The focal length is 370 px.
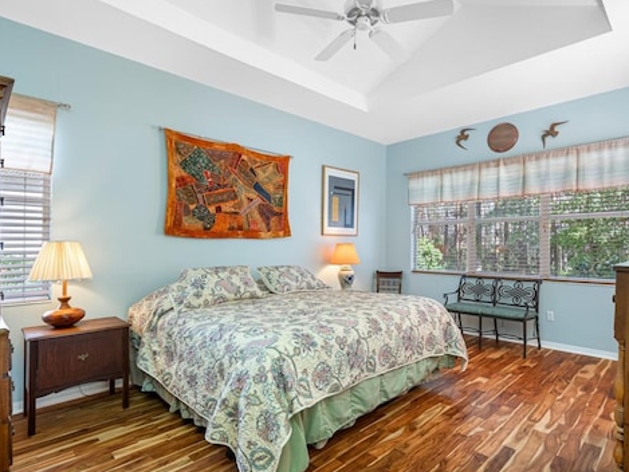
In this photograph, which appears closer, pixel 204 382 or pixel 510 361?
pixel 204 382

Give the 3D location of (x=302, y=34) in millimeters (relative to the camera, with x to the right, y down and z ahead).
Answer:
(-93, -1774, 3338)

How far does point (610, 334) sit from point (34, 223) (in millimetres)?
5093

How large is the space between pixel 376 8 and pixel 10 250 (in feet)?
9.77

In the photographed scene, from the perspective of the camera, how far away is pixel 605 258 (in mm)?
3588

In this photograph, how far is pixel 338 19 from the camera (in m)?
2.59

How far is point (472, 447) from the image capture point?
201 centimetres

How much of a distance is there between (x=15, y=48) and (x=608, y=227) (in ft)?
17.2

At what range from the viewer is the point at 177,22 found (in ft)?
9.43

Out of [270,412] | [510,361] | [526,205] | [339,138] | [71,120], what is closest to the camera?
[270,412]

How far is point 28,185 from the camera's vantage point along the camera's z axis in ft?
9.00

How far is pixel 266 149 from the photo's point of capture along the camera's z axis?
13.5ft

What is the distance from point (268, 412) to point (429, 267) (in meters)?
3.81

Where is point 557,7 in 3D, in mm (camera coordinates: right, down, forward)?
(1838, -1721, 2739)

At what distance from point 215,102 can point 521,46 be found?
2768mm

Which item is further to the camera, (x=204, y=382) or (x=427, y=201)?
(x=427, y=201)

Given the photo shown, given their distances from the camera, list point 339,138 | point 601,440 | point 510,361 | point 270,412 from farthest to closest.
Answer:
point 339,138
point 510,361
point 601,440
point 270,412

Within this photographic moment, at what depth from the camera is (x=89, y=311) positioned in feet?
9.53

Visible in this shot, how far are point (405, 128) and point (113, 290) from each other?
378 cm

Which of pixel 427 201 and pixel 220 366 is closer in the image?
pixel 220 366

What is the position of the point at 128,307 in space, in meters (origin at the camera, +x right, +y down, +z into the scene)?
(-1.52, 0.59, 3.11)

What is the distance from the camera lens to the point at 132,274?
124 inches

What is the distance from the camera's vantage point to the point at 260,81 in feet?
11.6
